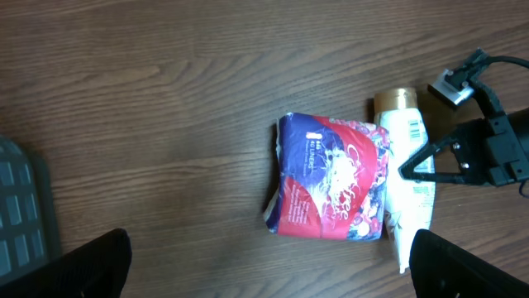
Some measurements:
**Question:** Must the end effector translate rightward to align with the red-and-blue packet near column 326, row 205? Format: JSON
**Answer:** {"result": true}

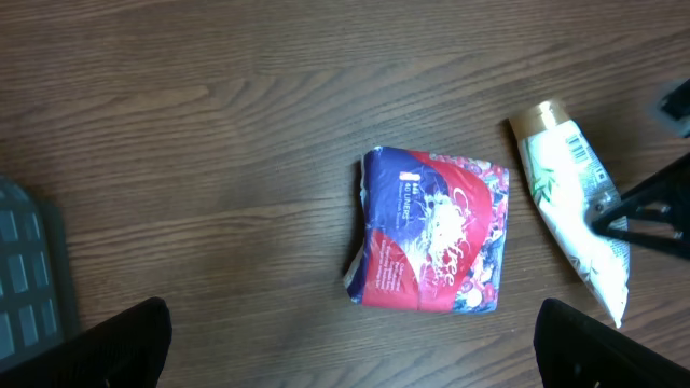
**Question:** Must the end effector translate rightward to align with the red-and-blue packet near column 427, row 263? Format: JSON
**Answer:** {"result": true}

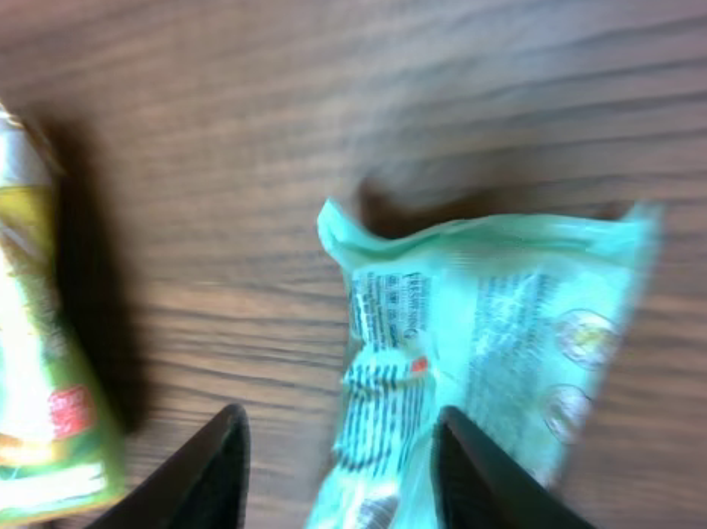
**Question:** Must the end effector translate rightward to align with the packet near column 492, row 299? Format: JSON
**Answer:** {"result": true}

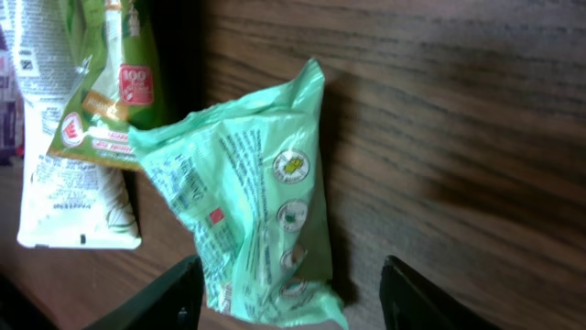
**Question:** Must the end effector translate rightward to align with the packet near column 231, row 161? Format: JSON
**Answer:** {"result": false}

